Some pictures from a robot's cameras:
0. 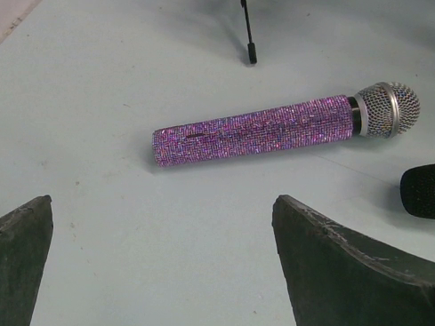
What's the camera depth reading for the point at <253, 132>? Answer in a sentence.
Its depth is about 35.7 centimeters.
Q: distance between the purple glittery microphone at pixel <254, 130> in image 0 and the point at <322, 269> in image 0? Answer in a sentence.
It comes to 25.6 centimeters.
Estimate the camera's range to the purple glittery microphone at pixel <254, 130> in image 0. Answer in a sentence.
The camera is 35.7 centimeters from the purple glittery microphone at pixel <254, 130> in image 0.
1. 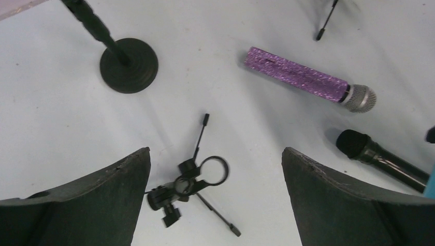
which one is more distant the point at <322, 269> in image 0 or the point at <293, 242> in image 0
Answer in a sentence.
The point at <293, 242> in image 0, it's more distant.
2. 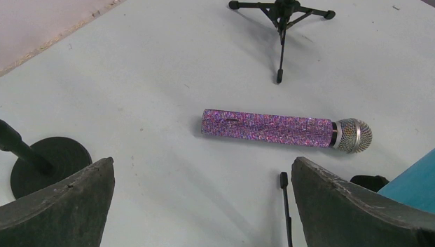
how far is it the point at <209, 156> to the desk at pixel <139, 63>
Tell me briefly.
Around 21.1 centimeters.
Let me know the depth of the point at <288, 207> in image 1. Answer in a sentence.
It's roughly 38.5 centimeters from the lens.
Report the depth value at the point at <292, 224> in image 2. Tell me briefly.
Approximately 39.8 centimeters.
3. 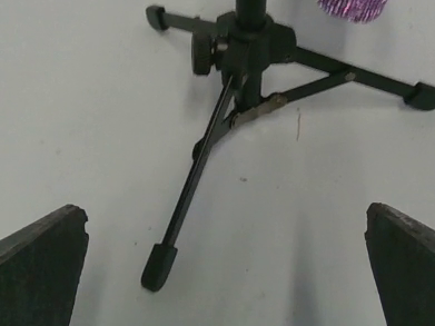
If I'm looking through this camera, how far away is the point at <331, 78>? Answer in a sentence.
The point at <331, 78> sits about 26.2 centimeters away.
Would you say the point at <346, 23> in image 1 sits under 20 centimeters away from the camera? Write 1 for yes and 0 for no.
0
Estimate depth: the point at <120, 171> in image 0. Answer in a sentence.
I'd say 39.4 centimeters.
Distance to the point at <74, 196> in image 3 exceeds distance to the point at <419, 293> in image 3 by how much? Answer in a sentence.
The point at <74, 196> in image 3 is 14.7 centimeters farther back.
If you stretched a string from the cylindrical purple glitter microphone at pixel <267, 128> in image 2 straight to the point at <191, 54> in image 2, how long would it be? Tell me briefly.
Close to 20.3 centimeters.
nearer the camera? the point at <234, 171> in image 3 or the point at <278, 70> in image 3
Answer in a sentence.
The point at <234, 171> in image 3 is closer.
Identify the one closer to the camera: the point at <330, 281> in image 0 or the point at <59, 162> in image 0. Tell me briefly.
The point at <330, 281> in image 0, I think.
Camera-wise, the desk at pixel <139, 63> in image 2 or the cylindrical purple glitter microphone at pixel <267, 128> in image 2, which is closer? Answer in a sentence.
The cylindrical purple glitter microphone is closest.
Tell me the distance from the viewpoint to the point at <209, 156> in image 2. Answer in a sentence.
Its depth is about 44.0 centimeters.
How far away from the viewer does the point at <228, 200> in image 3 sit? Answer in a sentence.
I'd say 25.2 centimeters.
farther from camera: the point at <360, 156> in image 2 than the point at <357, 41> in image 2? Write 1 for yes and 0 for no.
0
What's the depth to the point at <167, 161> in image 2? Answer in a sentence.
The camera is 43.5 centimeters from the point at <167, 161> in image 2.
